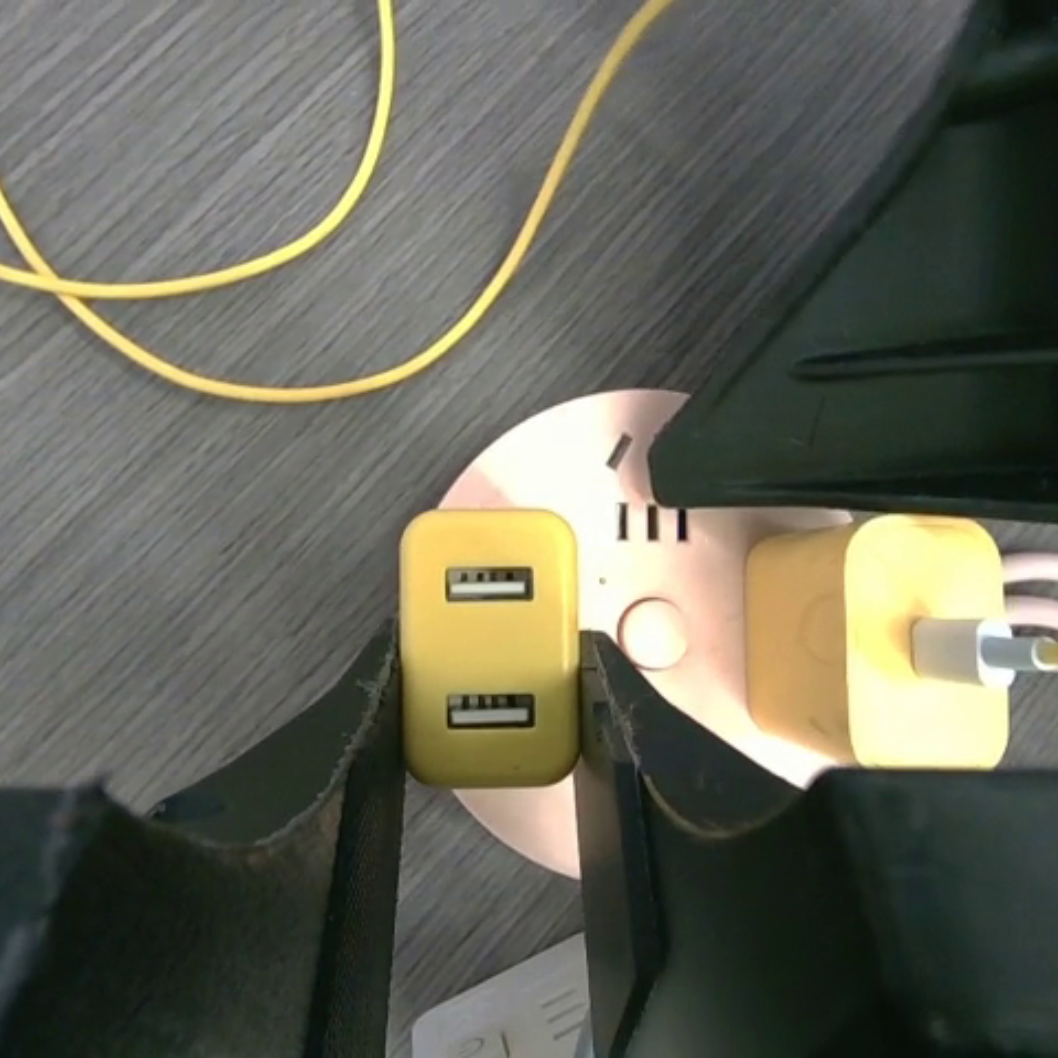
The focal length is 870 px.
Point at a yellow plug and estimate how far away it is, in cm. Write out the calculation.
Location: (490, 591)
Edge pixels: (489, 510), (489, 787)
Size in the image = 787 - 510 = 277 px
Physical size ≈ 4.1 cm
Depth = focal length · physical size / size in the image = 870 · 4.1 / 277 = 12.9 cm
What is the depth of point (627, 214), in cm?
21.0
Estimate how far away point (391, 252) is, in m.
0.201
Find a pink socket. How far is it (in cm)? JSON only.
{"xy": [530, 463], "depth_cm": 18.0}
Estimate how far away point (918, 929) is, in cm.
3.4
